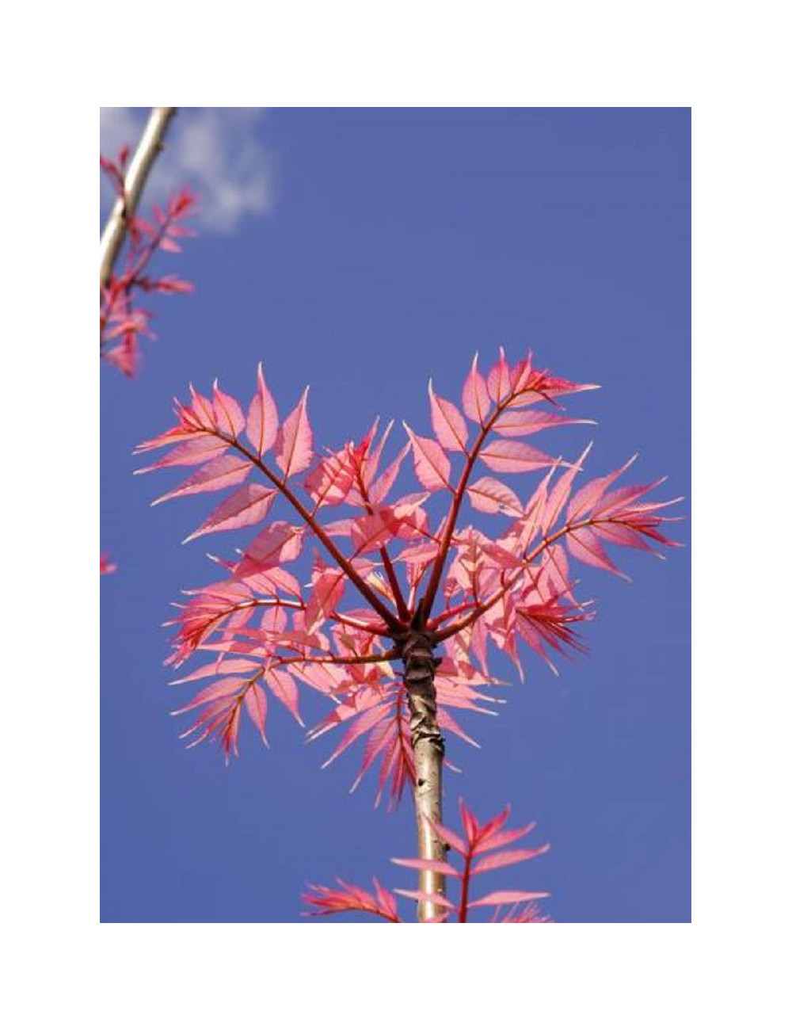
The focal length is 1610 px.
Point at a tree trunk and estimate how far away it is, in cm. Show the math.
Location: (424, 761)
Opposite edges: (418, 629), (435, 917)
Span in pixels = sqrt((435 - 418)**2 + (917 - 629)**2) = 289 px
Real span ~ 20.8 cm
Distance = focal length * real span / span in pixels = 1610 * 20.8 / 289 = 115.9 cm
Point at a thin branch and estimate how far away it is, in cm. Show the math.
Location: (319, 535)
Opposite edges: (202, 428), (397, 627)
Span in pixels = sqrt((397 - 202)**2 + (627 - 428)**2) = 279 px
Real span ~ 21.1 cm
Distance = focal length * real span / span in pixels = 1610 * 21.1 / 279 = 121.8 cm
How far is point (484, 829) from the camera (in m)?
1.070
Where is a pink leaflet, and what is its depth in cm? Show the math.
Location: (211, 477)
Opposite edges: (151, 501), (249, 463)
Span in pixels = sqrt((249 - 151)**2 + (501 - 463)**2) = 105 px
Real span ~ 8.1 cm
Distance = focal length * real span / span in pixels = 1610 * 8.1 / 105 = 124.2 cm
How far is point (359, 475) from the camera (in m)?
1.268
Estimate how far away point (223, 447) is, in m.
1.239
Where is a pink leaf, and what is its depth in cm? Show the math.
Location: (531, 422)
Opposite edges: (493, 426), (589, 418)
Span in pixels = sqrt((589 - 493)**2 + (426 - 418)**2) = 96 px
Real span ~ 7.6 cm
Distance = focal length * real span / span in pixels = 1610 * 7.6 / 96 = 127.5 cm
